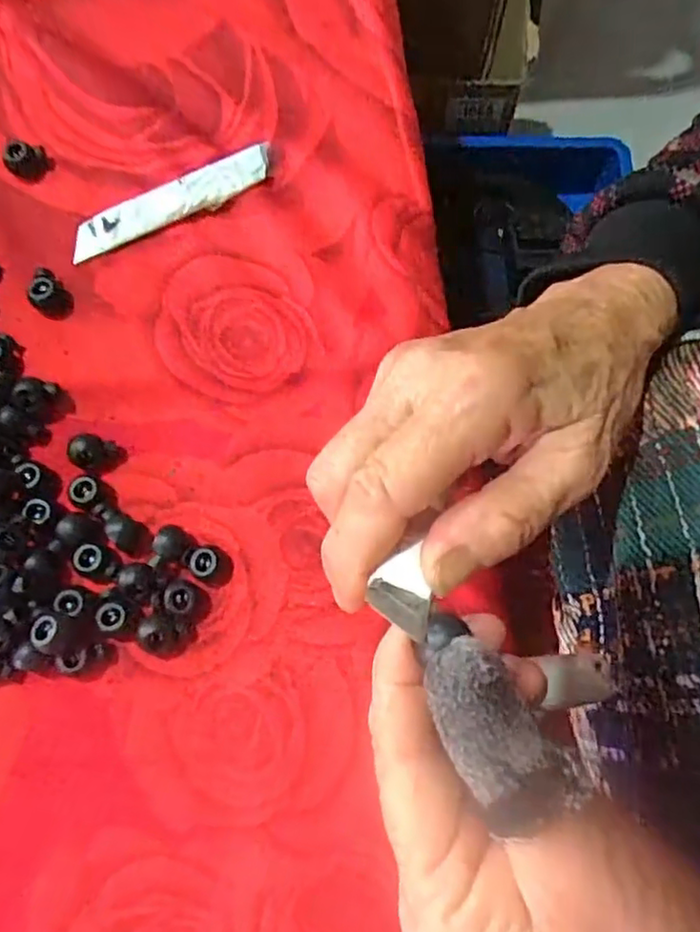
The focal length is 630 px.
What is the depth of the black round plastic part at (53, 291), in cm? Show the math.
Endpoints: (33, 274), (70, 314)
True span ≈ 2.5 cm
Span in pixels = √((70 − 33)² + (314 − 274)²) = 54 px
Distance = focal length × true span / span in pixels = 630 × 2.5 / 54 = 29.2 cm
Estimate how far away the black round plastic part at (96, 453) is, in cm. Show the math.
Endpoints: (68, 441), (122, 462)
True span ≈ 2.5 cm
Span in pixels = √((122 − 68)² + (462 − 441)²) = 58 px
Distance = focal length × true span / span in pixels = 630 × 2.5 / 58 = 27.2 cm
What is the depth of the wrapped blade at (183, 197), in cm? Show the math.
Endpoints: (74, 246), (270, 162)
True span ≈ 10.3 cm
Span in pixels = √((270 − 74)² + (246 − 162)²) = 213 px
Distance = focal length × true span / span in pixels = 630 × 10.3 / 213 = 30.5 cm
